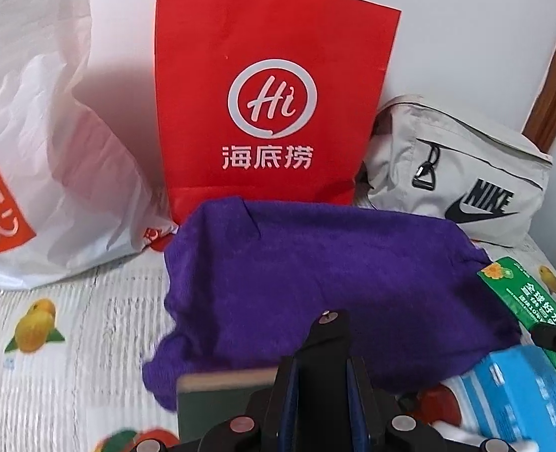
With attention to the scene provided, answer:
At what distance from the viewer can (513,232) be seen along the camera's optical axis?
1.289 ft

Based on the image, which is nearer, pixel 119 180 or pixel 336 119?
pixel 119 180

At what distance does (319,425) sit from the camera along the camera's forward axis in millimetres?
92

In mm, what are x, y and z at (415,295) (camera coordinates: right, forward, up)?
(151, 307, -74)

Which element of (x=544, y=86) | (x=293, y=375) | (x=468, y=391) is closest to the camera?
(x=293, y=375)

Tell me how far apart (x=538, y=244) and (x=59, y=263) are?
2.878 feet

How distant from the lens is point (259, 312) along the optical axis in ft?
0.91

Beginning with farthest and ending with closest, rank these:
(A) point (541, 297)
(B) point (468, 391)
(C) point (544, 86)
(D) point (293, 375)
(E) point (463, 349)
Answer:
(C) point (544, 86), (E) point (463, 349), (B) point (468, 391), (A) point (541, 297), (D) point (293, 375)

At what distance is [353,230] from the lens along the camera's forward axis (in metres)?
0.37

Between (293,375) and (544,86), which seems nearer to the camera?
(293,375)

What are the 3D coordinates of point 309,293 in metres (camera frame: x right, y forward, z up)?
(0.031, 0.297, -0.067)

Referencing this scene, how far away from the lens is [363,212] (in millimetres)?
364

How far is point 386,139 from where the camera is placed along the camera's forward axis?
0.39 metres

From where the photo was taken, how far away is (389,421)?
6.3 cm

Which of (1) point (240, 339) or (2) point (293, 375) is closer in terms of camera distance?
(2) point (293, 375)

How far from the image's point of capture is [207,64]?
251 millimetres

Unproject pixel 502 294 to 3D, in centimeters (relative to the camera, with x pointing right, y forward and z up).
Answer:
(16.8, 18.2, -4.4)

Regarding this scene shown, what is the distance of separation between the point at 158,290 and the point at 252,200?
142 mm

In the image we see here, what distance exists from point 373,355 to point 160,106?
31.2cm

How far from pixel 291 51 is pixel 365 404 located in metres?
0.28

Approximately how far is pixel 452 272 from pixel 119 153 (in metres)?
0.41

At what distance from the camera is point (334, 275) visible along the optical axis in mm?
320

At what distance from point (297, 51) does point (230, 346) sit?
0.27 m
